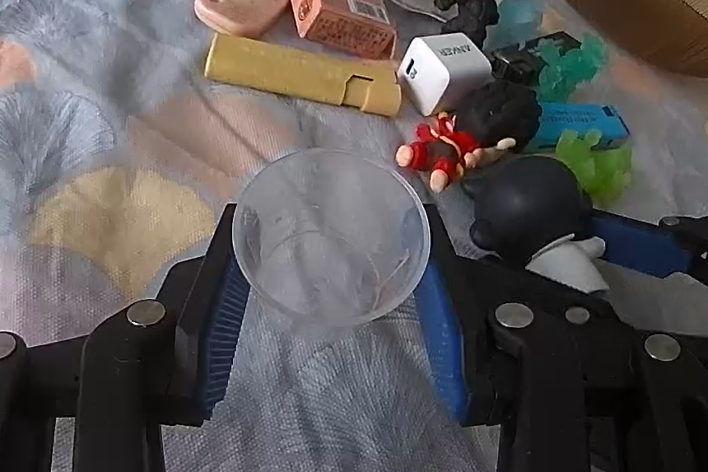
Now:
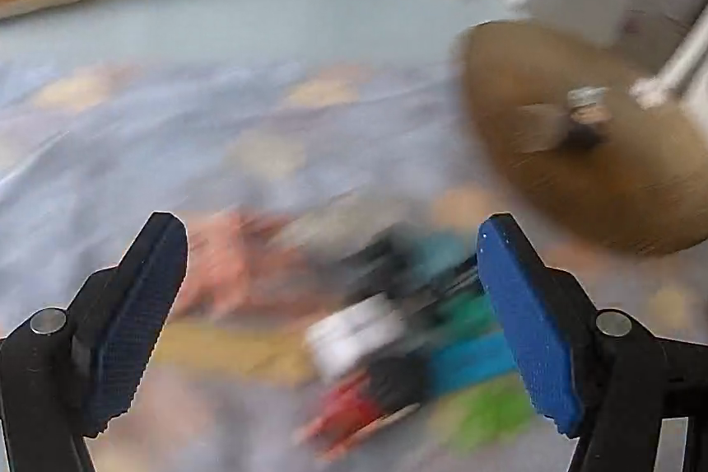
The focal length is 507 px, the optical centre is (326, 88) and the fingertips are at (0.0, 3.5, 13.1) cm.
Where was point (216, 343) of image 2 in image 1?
[289, 62]
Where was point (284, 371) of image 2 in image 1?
[369, 99]
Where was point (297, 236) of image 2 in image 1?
out of view
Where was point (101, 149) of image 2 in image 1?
out of view
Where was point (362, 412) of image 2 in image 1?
[462, 143]
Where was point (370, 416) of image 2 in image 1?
[471, 147]
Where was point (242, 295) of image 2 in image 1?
[315, 17]
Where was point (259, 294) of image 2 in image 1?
[332, 19]
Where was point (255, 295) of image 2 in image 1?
[328, 20]
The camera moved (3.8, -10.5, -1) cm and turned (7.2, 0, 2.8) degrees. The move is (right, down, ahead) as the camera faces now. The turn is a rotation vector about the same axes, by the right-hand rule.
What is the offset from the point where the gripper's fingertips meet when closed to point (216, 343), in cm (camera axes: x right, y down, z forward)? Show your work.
In image 1: (289, 62)
Lens distortion: too large to triangulate
Depth ≈ 21.4 cm
Right of the camera ≈ -5.2 cm
Down from the camera ≈ 12.0 cm
Offset = (right, down, depth) − fingertips = (-5.2, 12.0, 21.4) − (0.0, 3.5, 13.1) = (-5.2, 8.5, 8.3) cm
Between the fingers? no
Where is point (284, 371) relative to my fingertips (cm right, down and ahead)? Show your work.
In image 1: (369, 99)
Lens distortion: too large to triangulate
Depth ≈ 21.6 cm
Right of the camera ≈ -2.0 cm
Down from the camera ≈ 13.6 cm
Offset = (right, down, depth) − fingertips = (-2.0, 13.6, 21.6) − (0.0, 3.5, 13.1) = (-2.0, 10.1, 8.5) cm
Between the fingers? no
